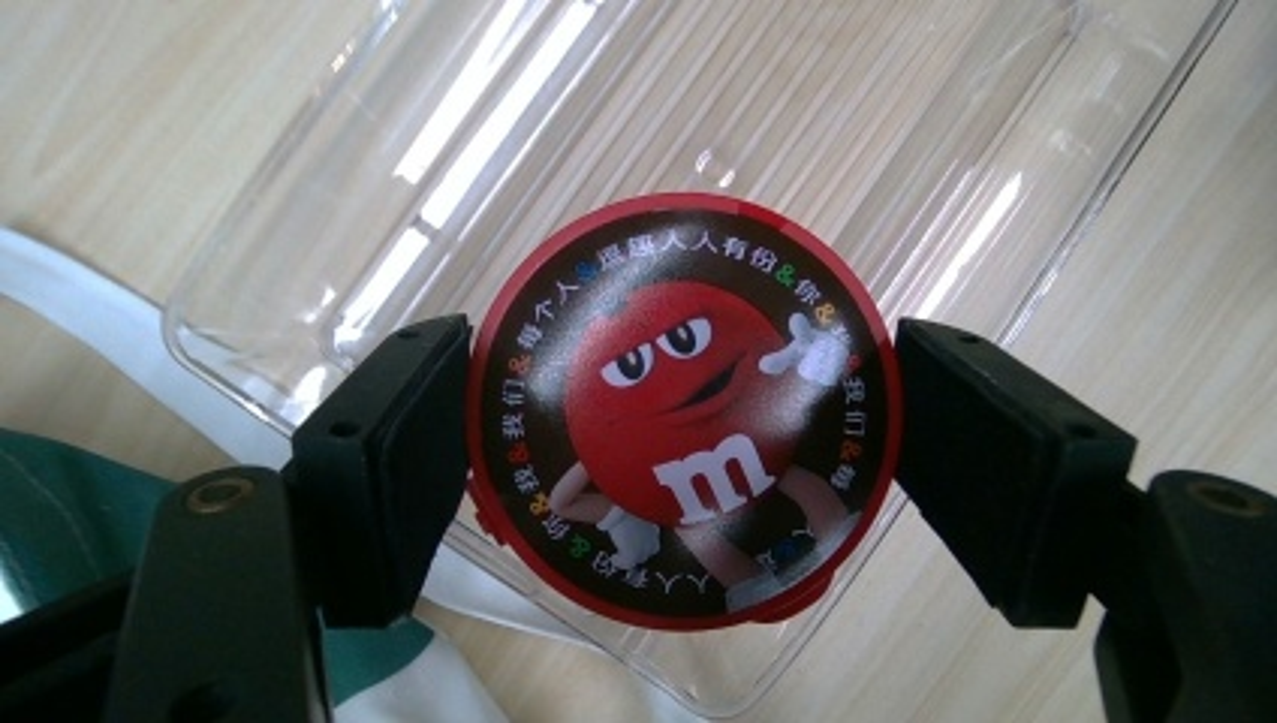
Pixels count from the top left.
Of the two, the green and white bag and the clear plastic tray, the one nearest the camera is the green and white bag.
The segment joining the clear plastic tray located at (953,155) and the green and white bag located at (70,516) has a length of 27.8 centimetres.
